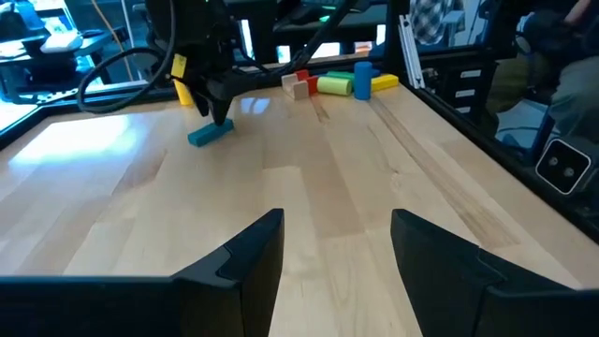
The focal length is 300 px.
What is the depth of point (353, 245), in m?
0.270
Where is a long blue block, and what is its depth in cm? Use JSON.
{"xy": [211, 132], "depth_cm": 45.0}
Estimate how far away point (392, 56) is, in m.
0.605
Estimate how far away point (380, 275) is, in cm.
24.3
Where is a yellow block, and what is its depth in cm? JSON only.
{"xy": [387, 80], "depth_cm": 56.3}
